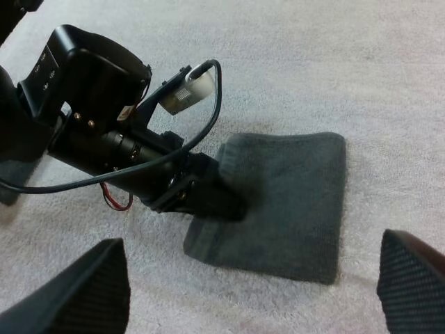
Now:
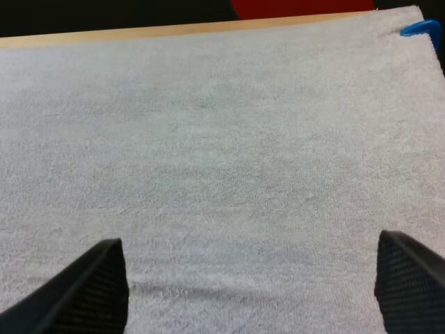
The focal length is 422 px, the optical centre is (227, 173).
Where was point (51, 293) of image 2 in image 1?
on the gripper
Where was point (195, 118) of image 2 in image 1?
[358, 74]
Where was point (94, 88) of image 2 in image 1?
[250, 24]
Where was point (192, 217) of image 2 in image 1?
[352, 196]
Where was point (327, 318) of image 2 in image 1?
out of view
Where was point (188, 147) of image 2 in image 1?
[349, 111]
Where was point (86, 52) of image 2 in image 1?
out of view
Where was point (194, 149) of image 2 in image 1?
[356, 114]
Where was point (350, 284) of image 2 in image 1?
out of view
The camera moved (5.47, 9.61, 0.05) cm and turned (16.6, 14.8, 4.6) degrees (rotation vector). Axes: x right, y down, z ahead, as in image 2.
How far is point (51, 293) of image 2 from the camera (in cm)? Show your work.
Match in image 1: it moves with the camera, so can't triangulate
Estimated depth ≈ 8.1 cm
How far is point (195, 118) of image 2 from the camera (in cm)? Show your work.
Match in image 1: (358, 74)
Lens distortion: small
Without the rotation = (358, 74) rotated by (-16.6, -14.8, -4.6) degrees = (240, 195)
Parallax in y = 195 − 118 = 77 px
Pixels from centre = 195 − 173 = 22 px
Depth = (focal length × move down − pixels from centre × move ahead) / parallax = (422 × 9.61 − 22 × 0.05) / 77 = (4055.42 − 1.1) / 77 = 4054.32 / 77 = 52.7 cm
